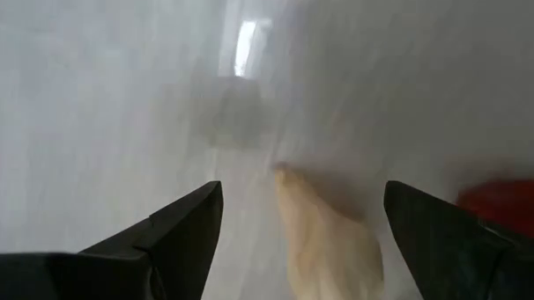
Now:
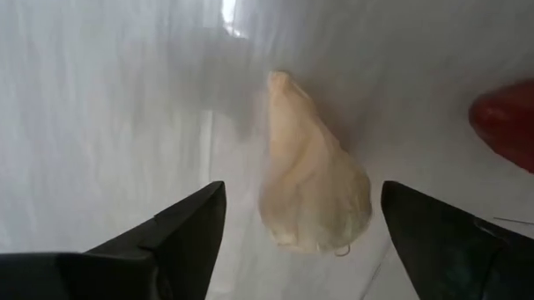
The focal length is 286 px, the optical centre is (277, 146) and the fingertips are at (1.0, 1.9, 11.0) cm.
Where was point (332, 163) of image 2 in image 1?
[332, 230]
